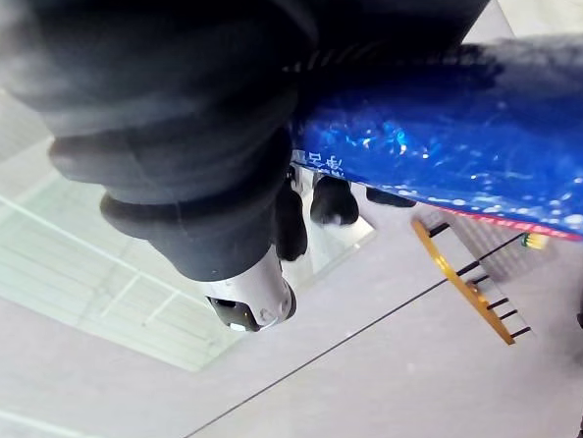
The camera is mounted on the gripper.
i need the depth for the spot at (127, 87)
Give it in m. 0.044 metres
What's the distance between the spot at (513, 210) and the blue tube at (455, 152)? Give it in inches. 0.7 inches
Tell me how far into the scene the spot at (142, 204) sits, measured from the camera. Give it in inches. 2.5 inches
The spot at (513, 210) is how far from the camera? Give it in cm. 6.6 centimetres
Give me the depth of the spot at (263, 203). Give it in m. 0.072 metres
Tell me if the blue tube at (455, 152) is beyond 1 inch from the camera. yes
